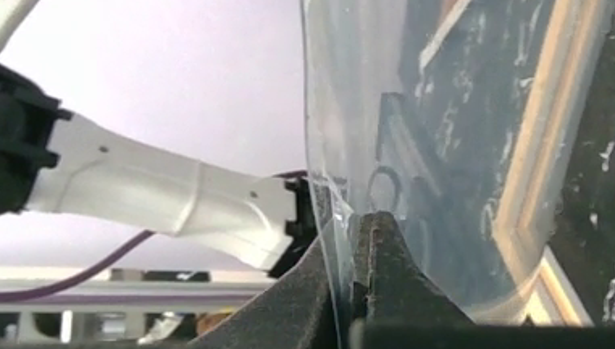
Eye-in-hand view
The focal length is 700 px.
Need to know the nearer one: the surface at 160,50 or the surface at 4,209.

The surface at 4,209.

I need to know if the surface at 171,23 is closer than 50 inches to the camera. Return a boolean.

True

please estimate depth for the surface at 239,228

22.5 inches.

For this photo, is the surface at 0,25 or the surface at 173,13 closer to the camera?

The surface at 0,25.

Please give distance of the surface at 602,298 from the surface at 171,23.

24.9 inches.

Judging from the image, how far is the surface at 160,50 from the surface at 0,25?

17.0 inches.

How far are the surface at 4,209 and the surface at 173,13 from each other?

15.4 inches.

